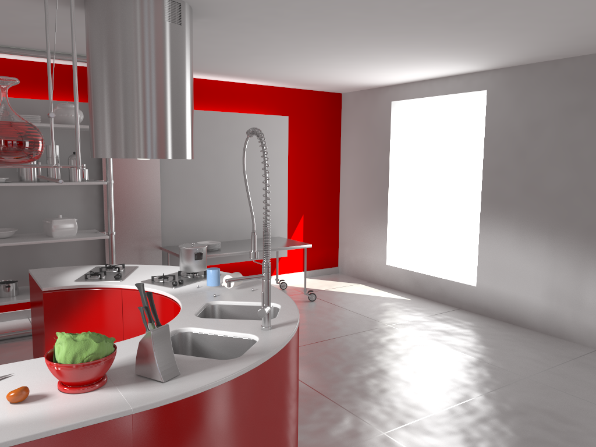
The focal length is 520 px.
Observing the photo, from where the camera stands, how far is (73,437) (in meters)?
1.52

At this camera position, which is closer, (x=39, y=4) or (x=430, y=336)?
(x=39, y=4)

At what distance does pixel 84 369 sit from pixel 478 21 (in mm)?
3223

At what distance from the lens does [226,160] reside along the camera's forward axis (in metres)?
6.10

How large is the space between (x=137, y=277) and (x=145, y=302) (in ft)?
5.23

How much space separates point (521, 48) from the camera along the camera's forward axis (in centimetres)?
432

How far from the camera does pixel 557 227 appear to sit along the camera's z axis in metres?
4.85

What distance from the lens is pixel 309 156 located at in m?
7.13

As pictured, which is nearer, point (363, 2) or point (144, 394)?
point (144, 394)

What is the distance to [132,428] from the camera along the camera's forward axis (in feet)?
5.31

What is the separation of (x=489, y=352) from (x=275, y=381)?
300 centimetres

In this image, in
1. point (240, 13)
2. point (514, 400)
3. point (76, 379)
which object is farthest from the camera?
point (514, 400)

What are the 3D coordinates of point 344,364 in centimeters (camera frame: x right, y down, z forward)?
(38, 115, 421)

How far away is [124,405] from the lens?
1625 mm

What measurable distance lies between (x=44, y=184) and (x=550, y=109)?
15.3 ft

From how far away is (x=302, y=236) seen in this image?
7209 millimetres

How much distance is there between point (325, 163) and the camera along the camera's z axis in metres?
7.30

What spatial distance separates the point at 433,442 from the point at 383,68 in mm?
3701

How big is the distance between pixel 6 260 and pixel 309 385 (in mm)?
3188

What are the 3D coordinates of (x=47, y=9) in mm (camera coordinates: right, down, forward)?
(-874, -746, 1800)

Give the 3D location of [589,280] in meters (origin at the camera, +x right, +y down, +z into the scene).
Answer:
(2.62, 0.51, 4.63)

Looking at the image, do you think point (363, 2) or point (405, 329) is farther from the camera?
point (405, 329)

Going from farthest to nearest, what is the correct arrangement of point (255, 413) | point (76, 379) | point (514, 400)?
1. point (514, 400)
2. point (255, 413)
3. point (76, 379)
